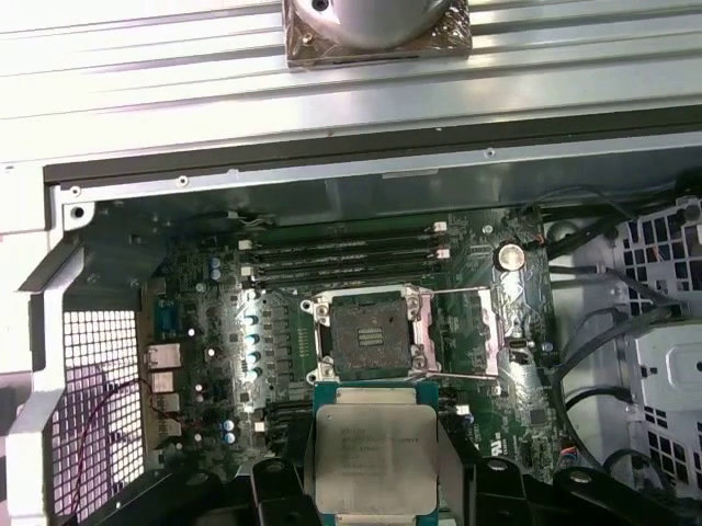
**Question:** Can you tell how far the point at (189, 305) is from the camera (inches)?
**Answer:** 13.4 inches.

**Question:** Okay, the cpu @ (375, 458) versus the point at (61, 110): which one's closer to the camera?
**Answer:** The cpu @ (375, 458).

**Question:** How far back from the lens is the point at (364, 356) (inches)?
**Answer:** 13.0 inches.

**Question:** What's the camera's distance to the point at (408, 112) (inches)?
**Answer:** 14.8 inches.

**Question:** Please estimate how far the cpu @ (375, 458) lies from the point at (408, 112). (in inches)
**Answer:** 12.0 inches.

